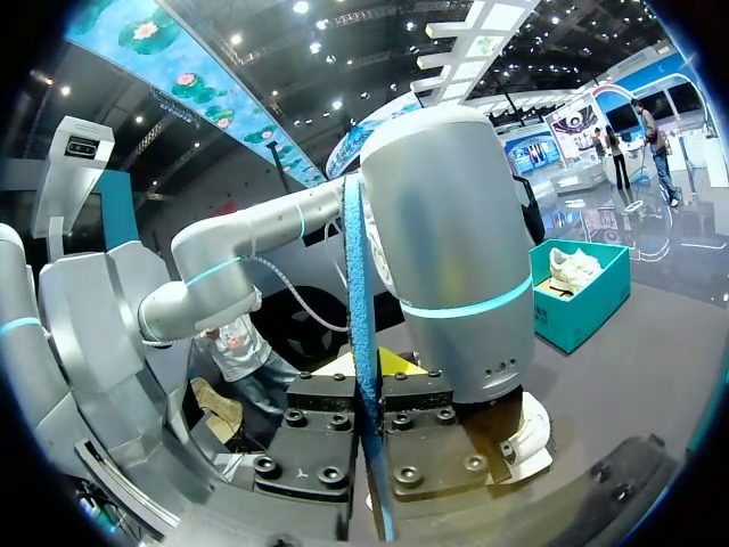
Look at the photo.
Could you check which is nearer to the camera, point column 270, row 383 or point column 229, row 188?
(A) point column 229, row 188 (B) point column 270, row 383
B
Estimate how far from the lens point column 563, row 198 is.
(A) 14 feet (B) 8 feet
A
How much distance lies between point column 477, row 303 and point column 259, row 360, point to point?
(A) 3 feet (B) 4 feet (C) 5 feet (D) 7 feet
C
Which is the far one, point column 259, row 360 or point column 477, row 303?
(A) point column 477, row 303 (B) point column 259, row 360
B
